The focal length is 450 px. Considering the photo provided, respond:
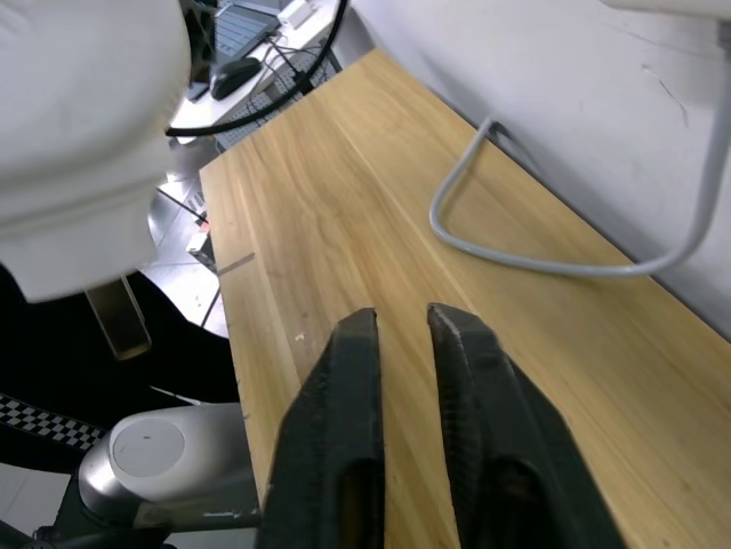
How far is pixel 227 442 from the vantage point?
0.391 m

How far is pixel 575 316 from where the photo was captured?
0.895ft

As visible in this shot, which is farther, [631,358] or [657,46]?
[631,358]

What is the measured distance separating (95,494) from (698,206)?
1.430 feet

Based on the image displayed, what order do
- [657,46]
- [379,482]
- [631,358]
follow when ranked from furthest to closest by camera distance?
[631,358], [657,46], [379,482]

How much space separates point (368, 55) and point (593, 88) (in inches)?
14.60

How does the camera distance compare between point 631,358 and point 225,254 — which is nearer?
point 631,358

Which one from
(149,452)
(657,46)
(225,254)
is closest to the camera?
(657,46)

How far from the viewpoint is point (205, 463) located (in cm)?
37.1

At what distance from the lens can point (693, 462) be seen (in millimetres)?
214

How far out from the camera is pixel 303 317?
361mm

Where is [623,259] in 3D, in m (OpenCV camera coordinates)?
(0.160, -0.008, 0.277)

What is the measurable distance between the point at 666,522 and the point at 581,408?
6.1cm

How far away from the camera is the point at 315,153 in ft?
1.584

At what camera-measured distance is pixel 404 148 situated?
0.426 m

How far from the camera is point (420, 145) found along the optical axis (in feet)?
1.373

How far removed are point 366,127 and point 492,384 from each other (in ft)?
1.441

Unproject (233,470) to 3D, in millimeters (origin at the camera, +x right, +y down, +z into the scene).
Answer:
(-119, 174, 385)

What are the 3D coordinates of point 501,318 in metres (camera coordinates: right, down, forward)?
(0.087, 0.030, 0.291)

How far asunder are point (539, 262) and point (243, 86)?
594 millimetres

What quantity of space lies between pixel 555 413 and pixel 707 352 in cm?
22.9

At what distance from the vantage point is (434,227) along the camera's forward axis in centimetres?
34.8

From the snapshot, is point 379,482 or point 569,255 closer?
point 379,482
